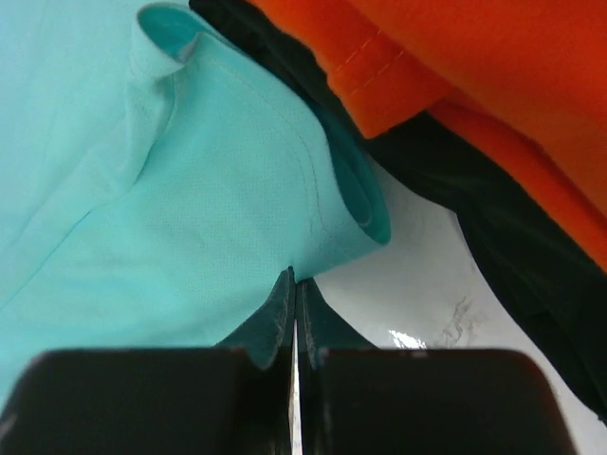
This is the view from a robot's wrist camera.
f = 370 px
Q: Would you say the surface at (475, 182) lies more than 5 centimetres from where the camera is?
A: yes
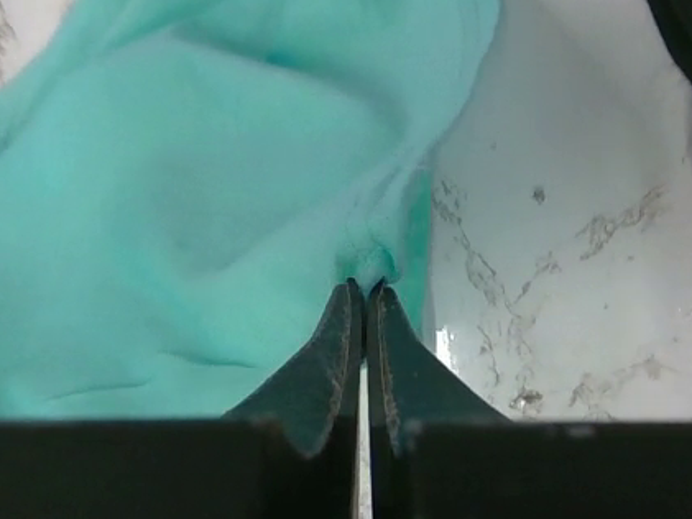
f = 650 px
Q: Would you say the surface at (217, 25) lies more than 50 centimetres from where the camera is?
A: no
